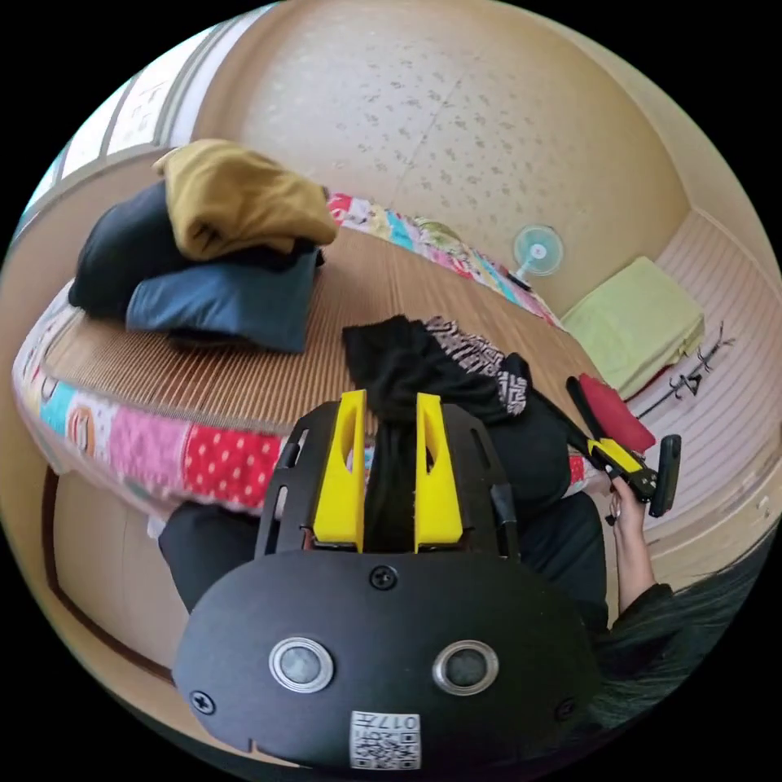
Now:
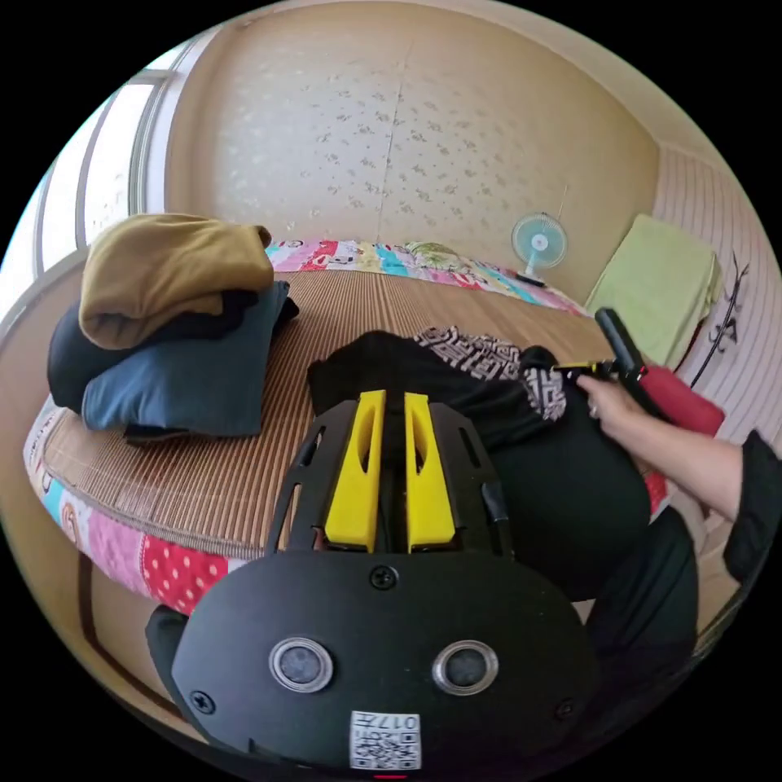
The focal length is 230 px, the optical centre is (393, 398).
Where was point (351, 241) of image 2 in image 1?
[365, 201]
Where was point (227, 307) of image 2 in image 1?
[294, 250]
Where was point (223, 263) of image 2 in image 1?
[306, 215]
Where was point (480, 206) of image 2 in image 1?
[494, 203]
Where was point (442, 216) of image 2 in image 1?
[457, 201]
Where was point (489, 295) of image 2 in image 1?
[479, 286]
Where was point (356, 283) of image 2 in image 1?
[369, 247]
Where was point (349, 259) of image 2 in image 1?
[363, 220]
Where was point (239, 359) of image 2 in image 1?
[293, 293]
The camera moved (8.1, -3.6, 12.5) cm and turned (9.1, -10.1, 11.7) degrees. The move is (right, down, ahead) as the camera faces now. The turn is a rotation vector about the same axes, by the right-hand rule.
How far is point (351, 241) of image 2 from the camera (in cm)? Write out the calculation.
Same point in image 1: (365, 201)
Lens distortion: too large to triangulate
Estimated depth ≈ 137.1 cm
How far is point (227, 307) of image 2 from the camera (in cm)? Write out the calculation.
Same point in image 1: (294, 250)
Lens distortion: too large to triangulate
Estimated depth ≈ 25.1 cm
